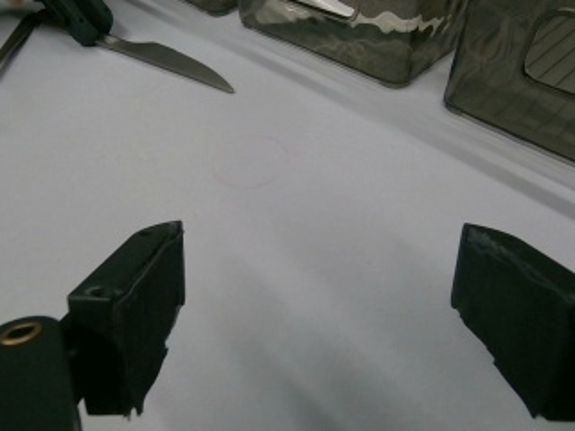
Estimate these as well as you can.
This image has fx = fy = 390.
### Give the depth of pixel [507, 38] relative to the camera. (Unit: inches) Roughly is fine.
7 in

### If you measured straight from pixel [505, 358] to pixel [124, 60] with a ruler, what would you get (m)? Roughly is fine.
0.29 m

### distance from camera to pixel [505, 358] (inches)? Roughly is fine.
3 in

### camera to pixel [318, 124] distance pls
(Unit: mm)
214 mm

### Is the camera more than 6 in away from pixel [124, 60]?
yes

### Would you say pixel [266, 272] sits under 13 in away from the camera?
yes

